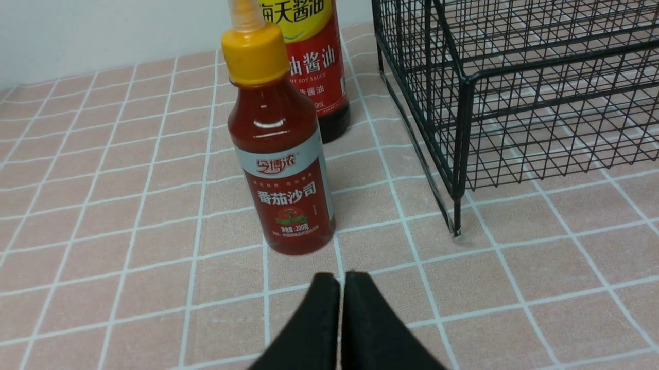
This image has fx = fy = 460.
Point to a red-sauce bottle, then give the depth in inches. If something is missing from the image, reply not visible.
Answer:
x=280, y=153, 9.8 inches
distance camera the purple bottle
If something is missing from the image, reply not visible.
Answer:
not visible
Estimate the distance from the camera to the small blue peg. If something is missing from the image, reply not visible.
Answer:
not visible
